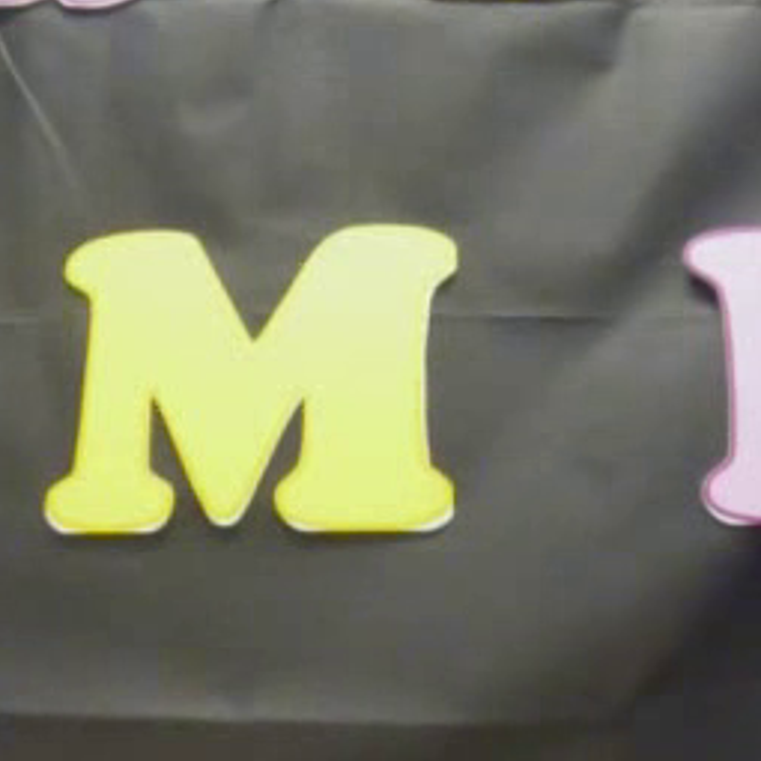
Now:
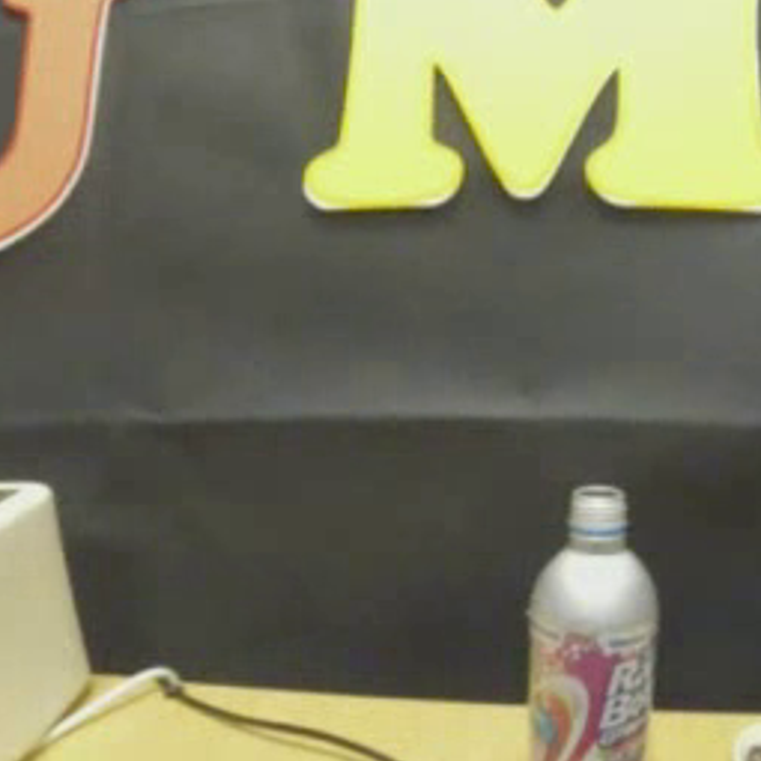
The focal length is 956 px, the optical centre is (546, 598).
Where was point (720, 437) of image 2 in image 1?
[392, 733]
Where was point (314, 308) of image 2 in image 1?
[57, 618]
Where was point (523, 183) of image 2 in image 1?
[223, 511]
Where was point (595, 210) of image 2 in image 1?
[283, 534]
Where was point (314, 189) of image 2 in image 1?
[54, 514]
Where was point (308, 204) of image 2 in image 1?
[49, 527]
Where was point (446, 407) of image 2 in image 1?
[162, 703]
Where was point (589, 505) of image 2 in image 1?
out of view
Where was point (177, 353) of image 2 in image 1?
out of view
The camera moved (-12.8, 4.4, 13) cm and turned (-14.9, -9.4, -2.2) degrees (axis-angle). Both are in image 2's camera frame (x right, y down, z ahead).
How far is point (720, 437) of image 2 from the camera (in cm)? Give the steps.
Same point in image 1: (392, 733)
Lens distortion: too large to triangulate
Estimated depth ~ 68.9 cm
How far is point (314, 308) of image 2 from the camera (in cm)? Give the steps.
Same point in image 1: (57, 618)
Lens distortion: too large to triangulate
Estimated depth ~ 68.3 cm
